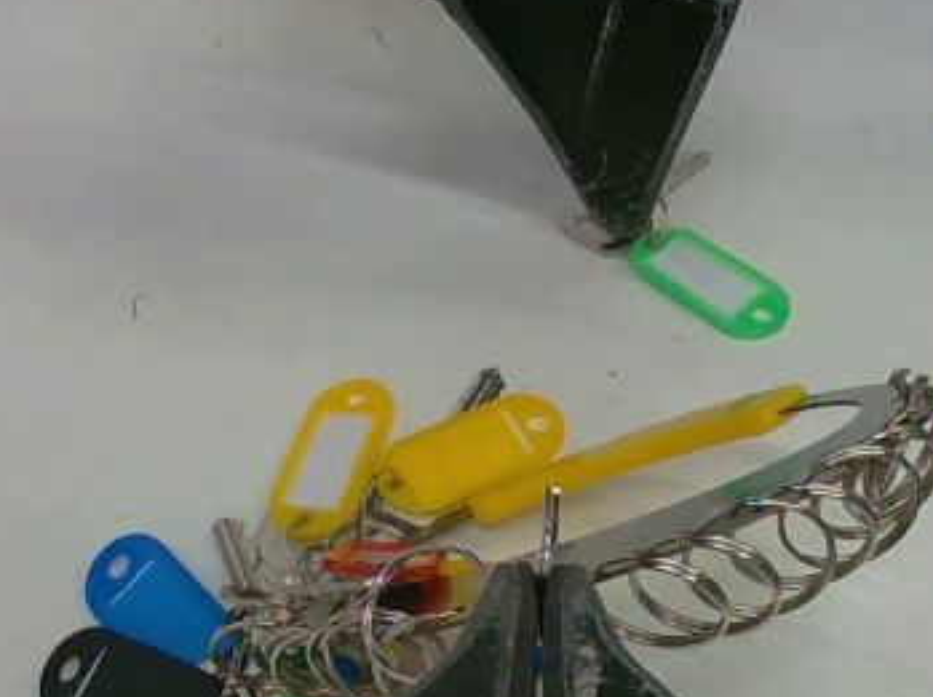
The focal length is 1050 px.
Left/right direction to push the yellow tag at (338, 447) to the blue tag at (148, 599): left.
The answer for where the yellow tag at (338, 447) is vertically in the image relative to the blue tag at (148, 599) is up.
